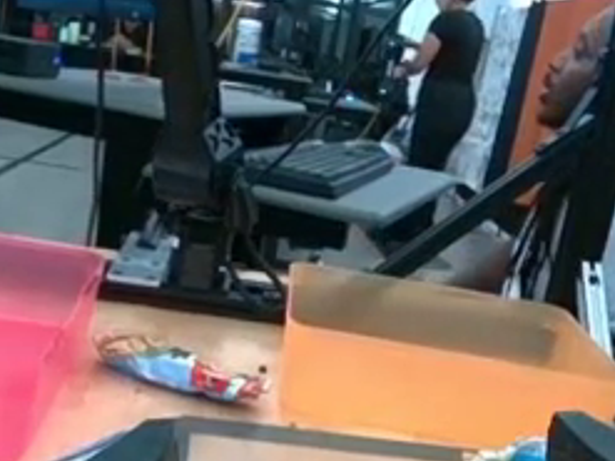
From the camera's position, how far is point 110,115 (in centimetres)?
113.5

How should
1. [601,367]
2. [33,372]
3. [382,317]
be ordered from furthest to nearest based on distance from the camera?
[382,317]
[601,367]
[33,372]

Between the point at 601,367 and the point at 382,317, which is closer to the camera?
the point at 601,367

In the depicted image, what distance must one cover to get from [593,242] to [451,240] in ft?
0.449

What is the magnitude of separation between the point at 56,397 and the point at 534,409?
0.333 meters

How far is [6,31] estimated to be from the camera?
125.3 cm

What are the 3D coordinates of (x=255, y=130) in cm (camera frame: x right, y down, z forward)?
(-9.3, -17.1, 142.5)

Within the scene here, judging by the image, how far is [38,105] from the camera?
121.4 centimetres

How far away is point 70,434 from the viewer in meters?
0.491

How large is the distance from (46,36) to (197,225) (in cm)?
68.5

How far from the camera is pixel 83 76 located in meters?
1.346

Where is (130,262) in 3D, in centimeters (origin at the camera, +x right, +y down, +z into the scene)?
(-17.6, 3.3, 79.5)

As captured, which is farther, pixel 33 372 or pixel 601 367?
pixel 601 367

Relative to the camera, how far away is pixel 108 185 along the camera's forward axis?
115.4cm

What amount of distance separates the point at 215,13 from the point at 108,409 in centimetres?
34.1

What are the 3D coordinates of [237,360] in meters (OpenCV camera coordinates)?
(-0.058, 0.108, 0.661)

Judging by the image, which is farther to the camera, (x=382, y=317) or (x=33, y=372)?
(x=382, y=317)

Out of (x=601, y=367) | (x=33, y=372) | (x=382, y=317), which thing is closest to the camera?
(x=33, y=372)

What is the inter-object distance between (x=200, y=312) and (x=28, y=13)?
67.4cm

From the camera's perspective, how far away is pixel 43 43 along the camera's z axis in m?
1.267

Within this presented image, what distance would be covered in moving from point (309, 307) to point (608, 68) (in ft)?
1.153

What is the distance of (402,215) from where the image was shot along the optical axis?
115.8cm

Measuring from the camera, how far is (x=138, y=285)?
75.5 cm
